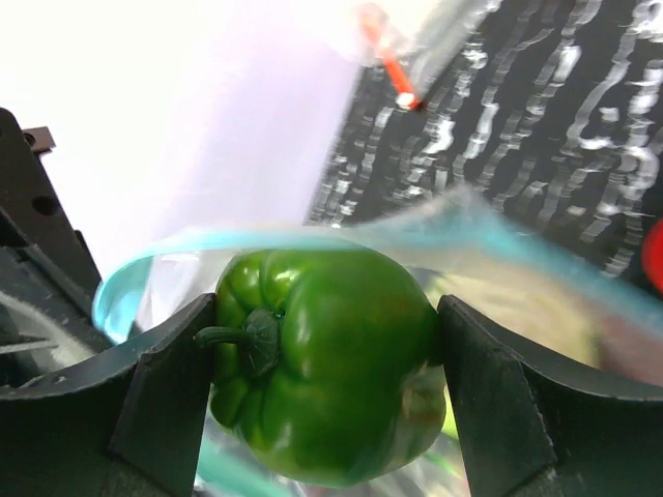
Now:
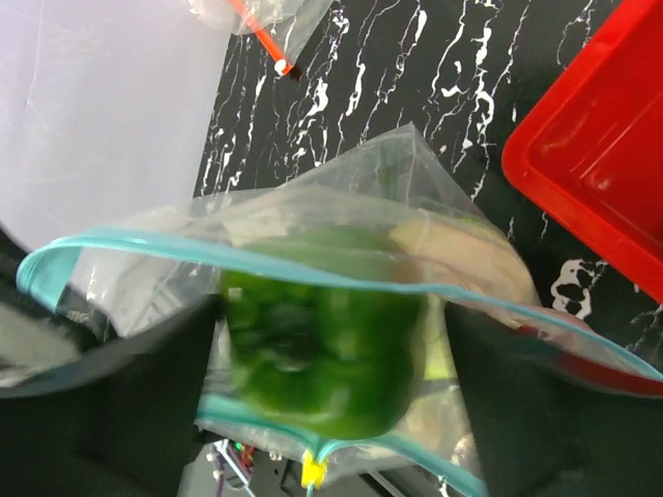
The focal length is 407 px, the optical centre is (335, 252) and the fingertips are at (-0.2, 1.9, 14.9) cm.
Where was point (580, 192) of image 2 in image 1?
out of view
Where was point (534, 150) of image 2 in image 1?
out of view
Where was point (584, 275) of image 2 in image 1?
out of view
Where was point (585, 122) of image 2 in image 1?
out of view
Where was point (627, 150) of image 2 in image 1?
out of view
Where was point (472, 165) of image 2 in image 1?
[612, 236]
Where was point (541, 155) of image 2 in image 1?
out of view
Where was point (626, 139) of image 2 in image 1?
out of view
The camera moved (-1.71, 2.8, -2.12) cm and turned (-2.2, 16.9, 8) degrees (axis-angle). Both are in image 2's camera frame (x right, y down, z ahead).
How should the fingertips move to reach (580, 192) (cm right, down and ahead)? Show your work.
Same point in image 1: out of view, so can't triangulate
Estimated depth ≈ 24.7 cm
Right of the camera ≈ 15.1 cm
Down from the camera ≈ -3.7 cm
From the fingertips = (right, down, depth) − fingertips = (15.1, -3.7, 24.7) − (-0.2, 1.9, 14.9) = (15.3, -5.6, 9.8) cm
Would closing now pinch that exact spot? no
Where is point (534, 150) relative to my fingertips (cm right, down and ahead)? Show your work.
Same point in image 1: out of view, so can't triangulate
Estimated depth ≈ 21.2 cm
Right of the camera = (x − centre x) × depth / focal length = (534 − 335) × 21.2 / 407 = 10.4 cm
Down from the camera = (y − centre y) × depth / focal length = (150 − 252) × 21.2 / 407 = -5.3 cm
From the fingertips = (right, down, depth) − fingertips = (10.4, -5.3, 21.2) − (-0.2, 1.9, 14.9) = (10.6, -7.2, 6.3) cm
Would closing now pinch that exact spot? no
